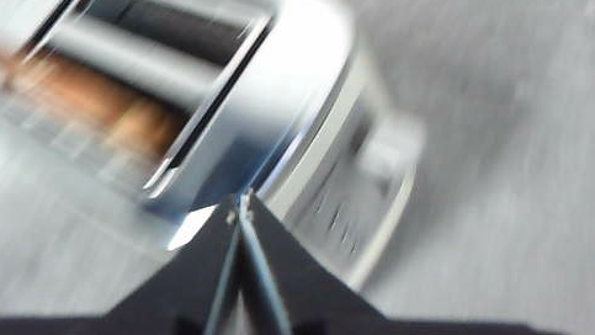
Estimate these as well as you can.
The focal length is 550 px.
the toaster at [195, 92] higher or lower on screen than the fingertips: Higher.
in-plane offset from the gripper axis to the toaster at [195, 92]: Left 0.02 meters, down 0.02 meters.
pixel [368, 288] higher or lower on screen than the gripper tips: Lower.
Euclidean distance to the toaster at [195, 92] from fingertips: 0.16 meters.
